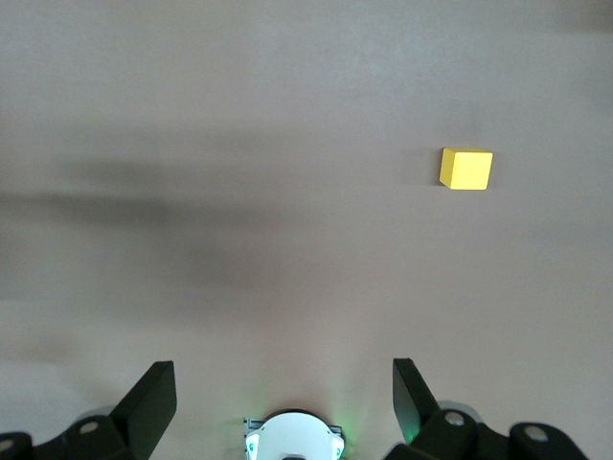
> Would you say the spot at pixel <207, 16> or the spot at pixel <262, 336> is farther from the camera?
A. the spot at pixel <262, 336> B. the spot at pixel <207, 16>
A. the spot at pixel <262, 336>
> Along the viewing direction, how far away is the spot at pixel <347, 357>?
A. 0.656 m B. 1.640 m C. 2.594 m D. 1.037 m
A. 0.656 m
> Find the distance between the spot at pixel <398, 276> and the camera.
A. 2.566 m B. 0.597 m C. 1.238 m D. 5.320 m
B. 0.597 m
